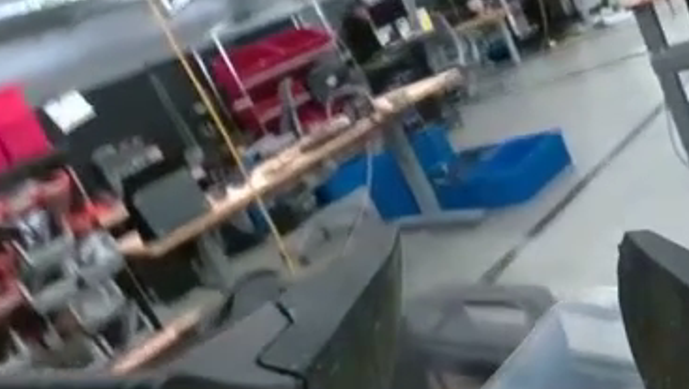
Of the pair the surface at 21,224 and the surface at 646,183, the one farther out is the surface at 646,183.
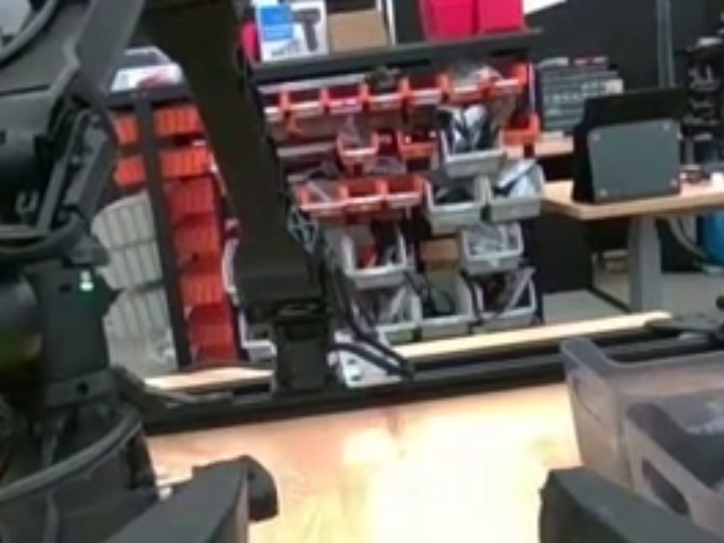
Of the pair the surface at 399,149 and the surface at 149,9, the one farther out is the surface at 399,149.
